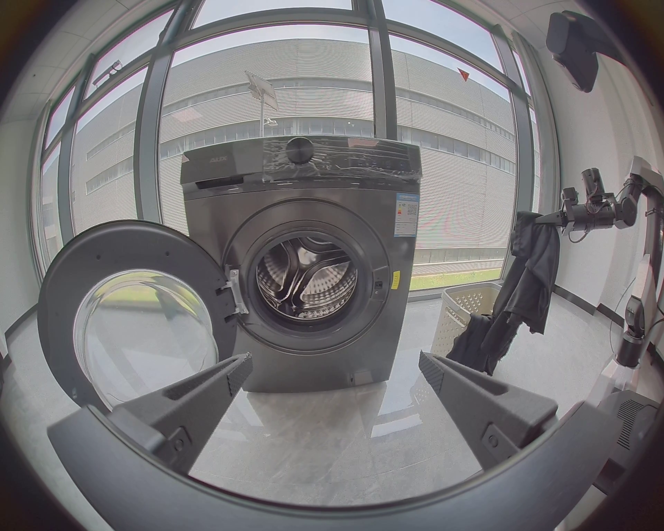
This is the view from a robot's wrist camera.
(1) Tell me how far it is between the machine at <304, 270> and point <287, 403>.
Solution: ~52.1 cm
(2) What depth does the camera see point <321, 188> at?
Solution: ~37.1 cm
(3) From point <348, 192>, how far is point <194, 303>?
Solution: ~40.6 cm
(4) What is the distance between the camera and the machine at <304, 270>?
Solution: ~47.1 cm
(5) For point <270, 264> and point <194, 303>, whose distance to the camera is larger?
Solution: Point <270, 264>
(6) Between point <348, 192> and point <287, 403>, which is further from where the shot was taken?
Solution: Point <287, 403>
(7) How much distance separates the camera from point <374, 270>?
Solution: ~46.6 cm
(8) Can you tell how far point <475, 324> is from the camera?
Solution: ~47.1 cm
